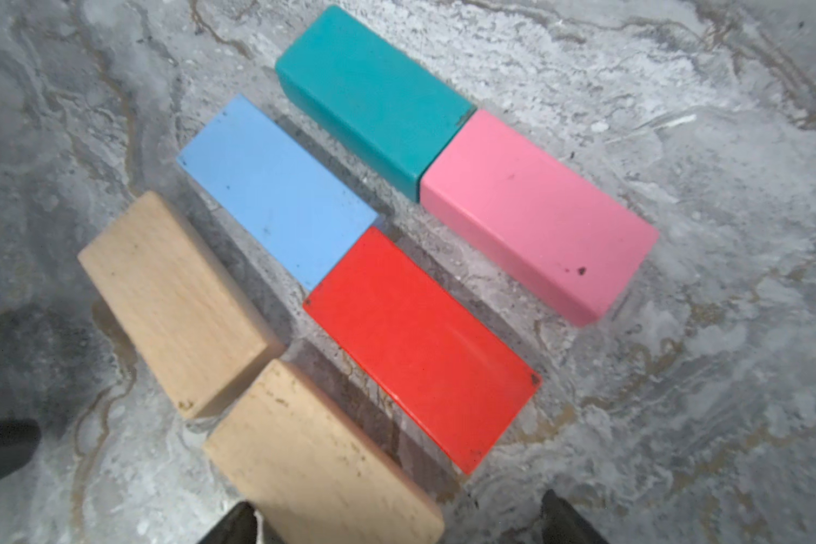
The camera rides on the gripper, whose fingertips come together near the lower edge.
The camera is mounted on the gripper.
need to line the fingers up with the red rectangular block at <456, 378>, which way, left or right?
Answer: right
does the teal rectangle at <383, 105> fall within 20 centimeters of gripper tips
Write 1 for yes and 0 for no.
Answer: 1
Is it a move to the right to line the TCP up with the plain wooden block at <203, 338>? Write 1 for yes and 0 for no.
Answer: 0
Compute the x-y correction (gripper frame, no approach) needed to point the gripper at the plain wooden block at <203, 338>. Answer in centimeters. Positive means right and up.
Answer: (-5.4, 3.9)
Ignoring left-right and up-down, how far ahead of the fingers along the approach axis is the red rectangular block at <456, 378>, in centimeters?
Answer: 1.3
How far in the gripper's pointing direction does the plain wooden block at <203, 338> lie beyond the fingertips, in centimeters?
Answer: 2.2
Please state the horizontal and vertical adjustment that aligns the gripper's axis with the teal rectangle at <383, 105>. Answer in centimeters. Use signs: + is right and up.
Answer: (-0.7, 9.2)
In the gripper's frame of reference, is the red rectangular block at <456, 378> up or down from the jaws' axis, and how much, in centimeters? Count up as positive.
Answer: 3.4
